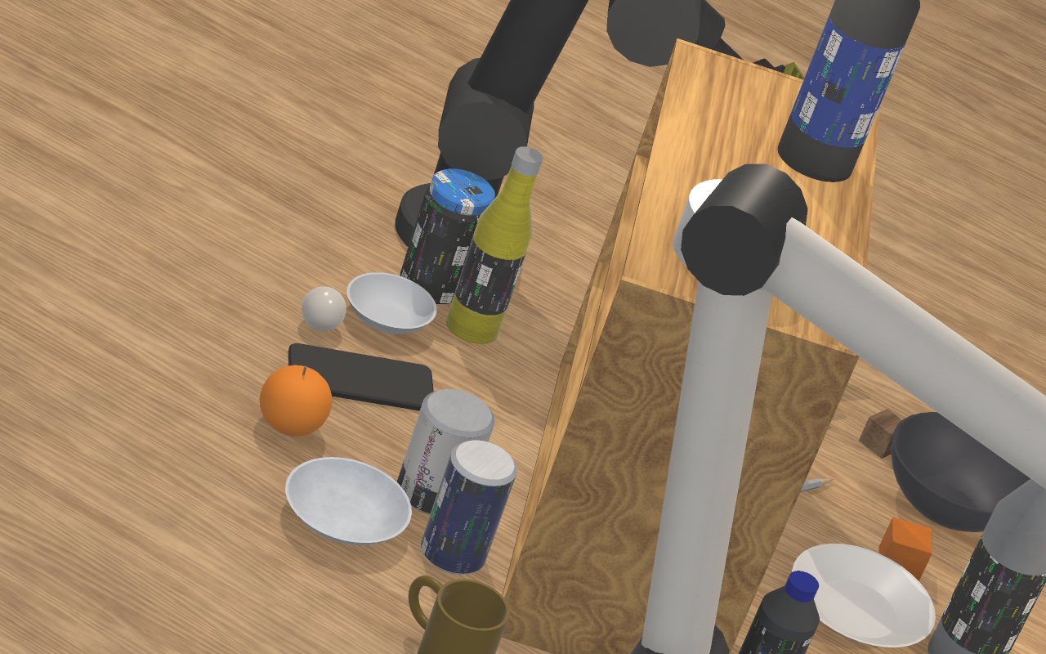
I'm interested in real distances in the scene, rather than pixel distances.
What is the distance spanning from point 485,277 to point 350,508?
1.192ft

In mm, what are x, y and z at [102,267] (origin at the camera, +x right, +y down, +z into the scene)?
(-448, -63, 2825)

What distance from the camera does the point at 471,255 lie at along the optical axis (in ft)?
9.379

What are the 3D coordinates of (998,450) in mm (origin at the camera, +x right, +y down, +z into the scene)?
(360, 93, 2009)

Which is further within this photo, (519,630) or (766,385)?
(519,630)

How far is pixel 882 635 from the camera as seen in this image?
2681mm

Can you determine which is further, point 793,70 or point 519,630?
point 793,70

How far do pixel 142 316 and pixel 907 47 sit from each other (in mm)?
1459

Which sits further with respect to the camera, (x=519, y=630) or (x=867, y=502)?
(x=867, y=502)

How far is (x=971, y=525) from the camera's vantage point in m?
2.821

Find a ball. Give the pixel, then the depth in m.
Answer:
(324, 308), 2.811 m

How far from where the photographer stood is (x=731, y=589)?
2450 mm

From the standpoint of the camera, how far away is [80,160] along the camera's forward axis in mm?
2979

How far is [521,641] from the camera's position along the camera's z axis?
2521 mm

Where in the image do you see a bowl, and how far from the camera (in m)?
(348, 500), 2.617 m

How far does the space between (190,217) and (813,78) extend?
79.6cm

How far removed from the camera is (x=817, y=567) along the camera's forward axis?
2.727m

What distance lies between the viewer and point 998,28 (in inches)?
155.41

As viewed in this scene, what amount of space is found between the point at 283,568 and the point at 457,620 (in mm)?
175
